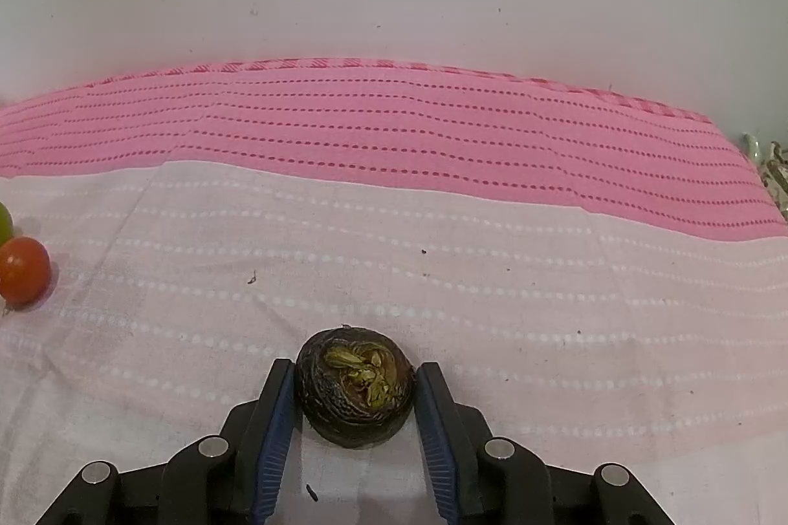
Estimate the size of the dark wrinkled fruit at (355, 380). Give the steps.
Real size ≈ 3.6 cm
Opposite edges: (349, 326), (363, 446)
Apparent size = √((363 − 349)² + (446 − 326)²) = 121 px
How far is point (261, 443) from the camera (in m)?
0.080
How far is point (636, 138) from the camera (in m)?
0.234
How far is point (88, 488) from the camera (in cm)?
5.8
